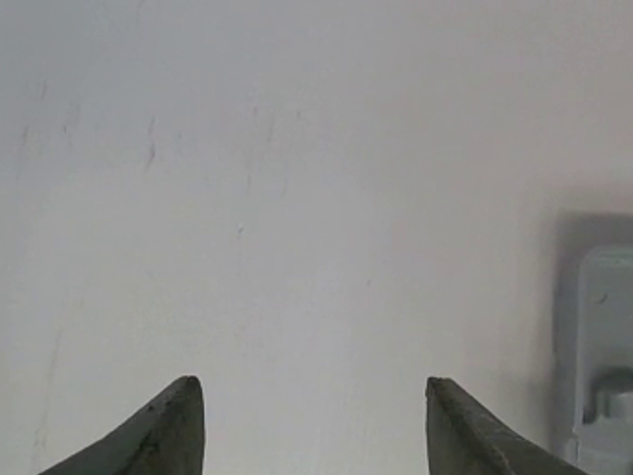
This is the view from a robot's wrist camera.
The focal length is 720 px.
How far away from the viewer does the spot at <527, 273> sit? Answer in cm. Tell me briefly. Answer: 32.8 centimetres from the camera.
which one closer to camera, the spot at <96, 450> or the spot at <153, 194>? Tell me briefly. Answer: Closer: the spot at <96, 450>
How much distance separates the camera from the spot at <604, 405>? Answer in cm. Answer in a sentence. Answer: I'd say 32.0 centimetres.
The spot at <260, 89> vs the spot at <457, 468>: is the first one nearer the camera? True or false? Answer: False
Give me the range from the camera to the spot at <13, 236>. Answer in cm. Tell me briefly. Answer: 28.2 centimetres.
